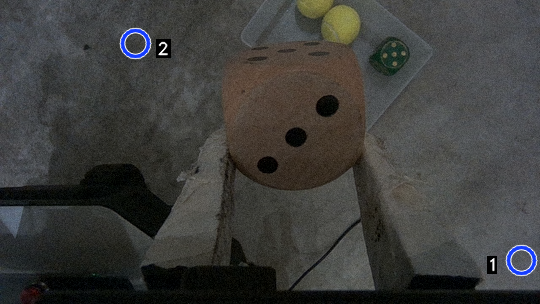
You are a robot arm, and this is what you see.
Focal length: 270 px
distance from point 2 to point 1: 35.7 in.
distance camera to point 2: 20.8 in.
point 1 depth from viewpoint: 22.4 in.
